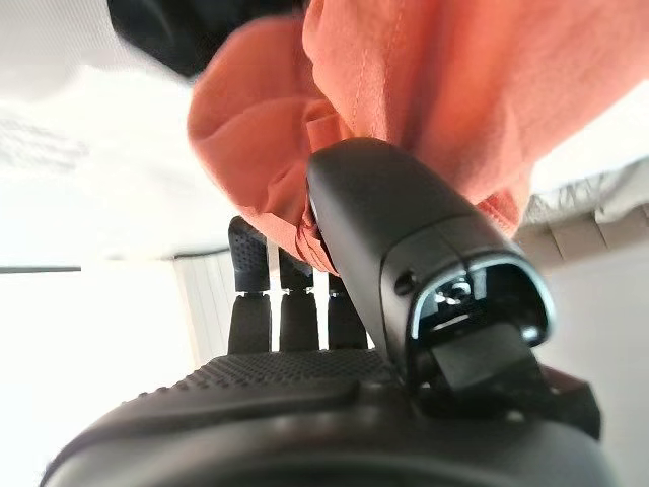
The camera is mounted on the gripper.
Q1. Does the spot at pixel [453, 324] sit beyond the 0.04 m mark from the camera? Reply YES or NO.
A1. YES.

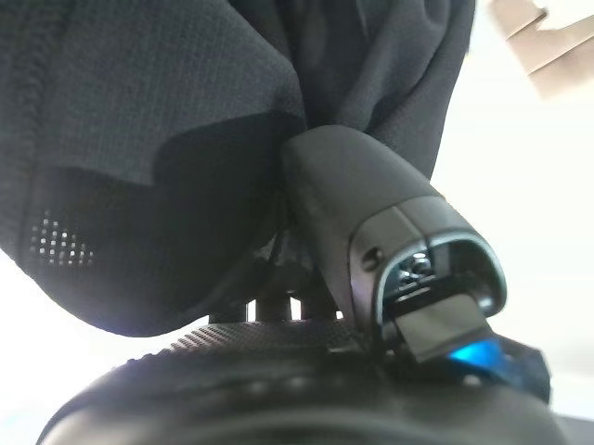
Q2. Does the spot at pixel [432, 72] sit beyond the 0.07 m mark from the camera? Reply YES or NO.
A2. YES.

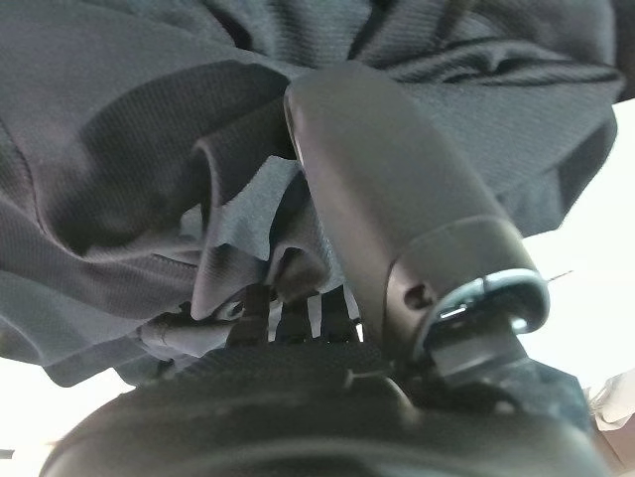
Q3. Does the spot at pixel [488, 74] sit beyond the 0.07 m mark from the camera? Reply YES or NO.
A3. YES.

